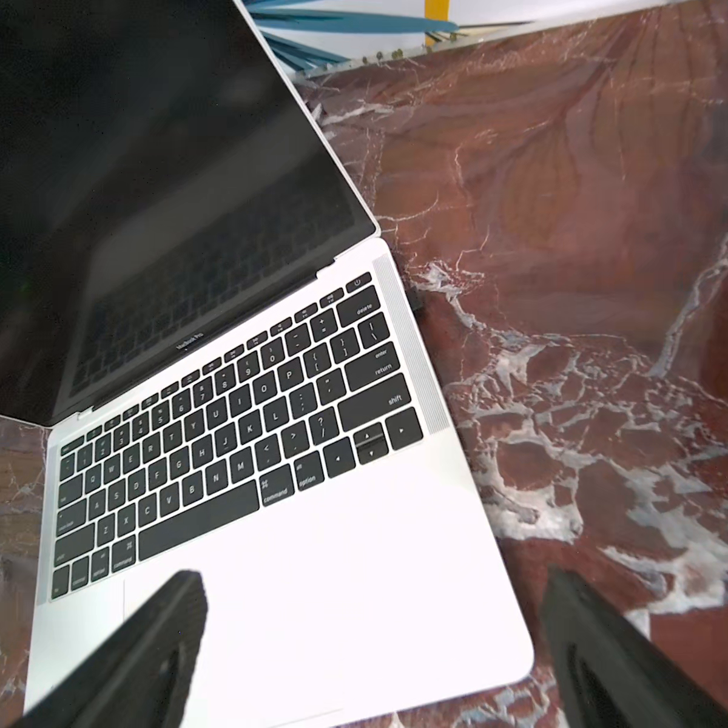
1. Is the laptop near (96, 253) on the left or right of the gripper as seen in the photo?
left
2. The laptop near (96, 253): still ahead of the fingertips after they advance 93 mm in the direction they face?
yep
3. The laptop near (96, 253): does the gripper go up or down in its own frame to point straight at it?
up
